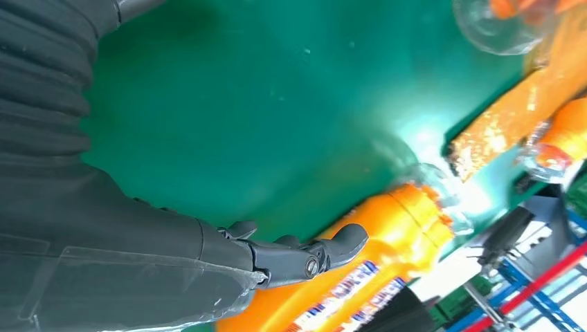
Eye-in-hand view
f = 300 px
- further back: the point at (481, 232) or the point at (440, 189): The point at (481, 232)
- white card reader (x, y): No white card reader in this image
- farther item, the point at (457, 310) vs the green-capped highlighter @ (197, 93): No green-capped highlighter in view
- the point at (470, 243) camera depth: 28.0 inches
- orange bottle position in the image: (387, 241)
